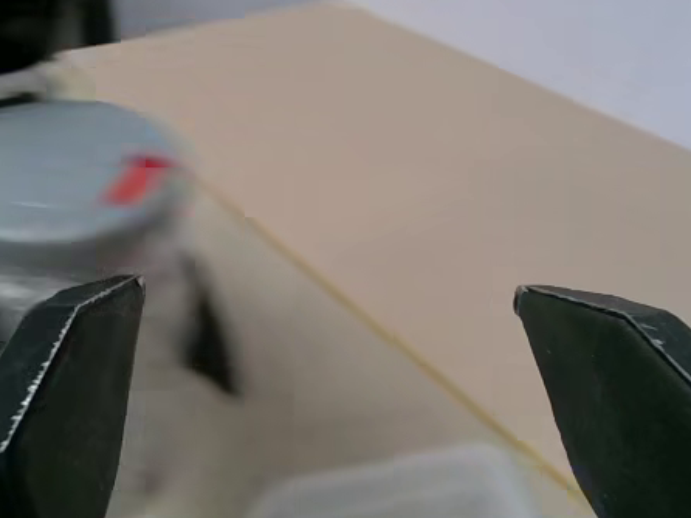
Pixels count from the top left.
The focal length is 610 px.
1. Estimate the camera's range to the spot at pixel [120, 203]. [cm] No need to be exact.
Roughly 11 cm from the viewpoint.
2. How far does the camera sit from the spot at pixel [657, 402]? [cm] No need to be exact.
Maybe 7 cm.
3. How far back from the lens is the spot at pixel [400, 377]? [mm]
Looks like 325 mm.
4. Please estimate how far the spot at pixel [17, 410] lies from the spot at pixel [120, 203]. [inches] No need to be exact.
Just about 2 in.
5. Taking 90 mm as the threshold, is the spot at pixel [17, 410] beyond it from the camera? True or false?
False
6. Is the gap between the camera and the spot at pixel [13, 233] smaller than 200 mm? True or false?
True
